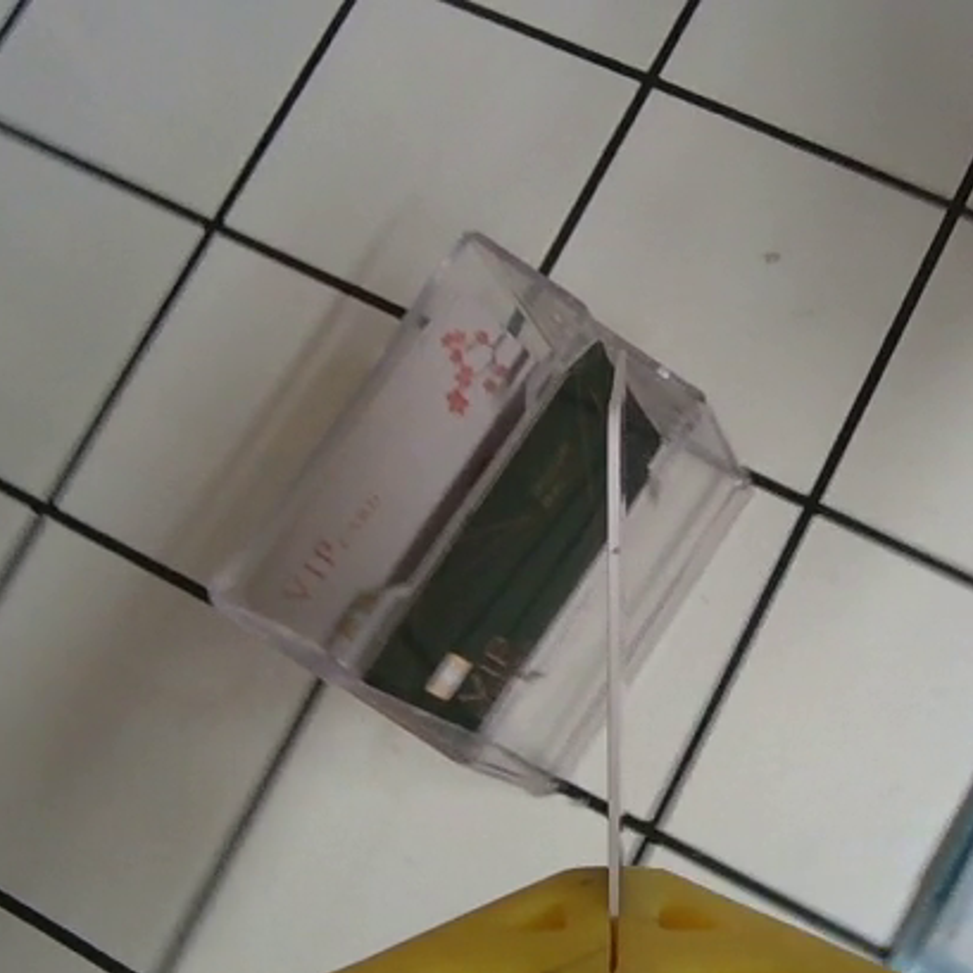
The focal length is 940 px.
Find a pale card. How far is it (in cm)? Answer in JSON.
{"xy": [396, 450], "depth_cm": 21.6}
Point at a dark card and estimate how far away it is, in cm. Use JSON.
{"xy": [519, 560], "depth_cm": 23.1}
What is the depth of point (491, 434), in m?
0.228
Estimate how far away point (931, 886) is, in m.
0.244
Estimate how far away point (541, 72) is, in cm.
28.9
